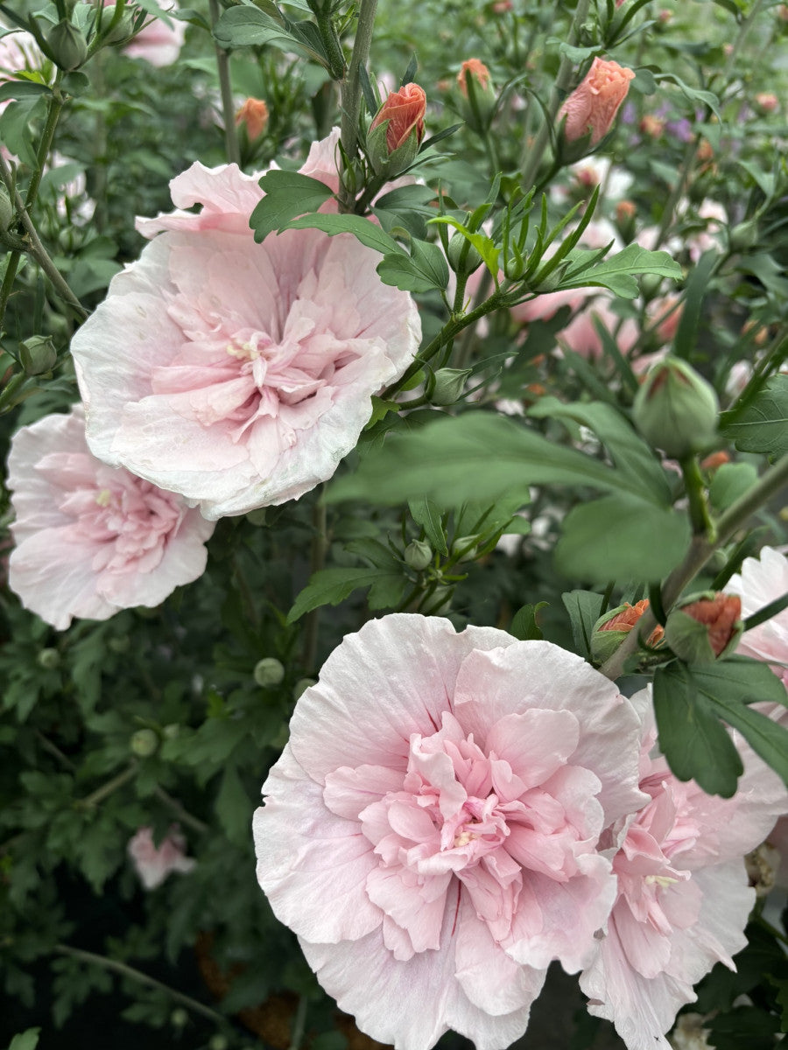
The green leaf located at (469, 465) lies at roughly 215 mm from the camera.
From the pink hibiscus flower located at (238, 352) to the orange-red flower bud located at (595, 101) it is 141 mm.
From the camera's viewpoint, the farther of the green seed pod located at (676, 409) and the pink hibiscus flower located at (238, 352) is the pink hibiscus flower.
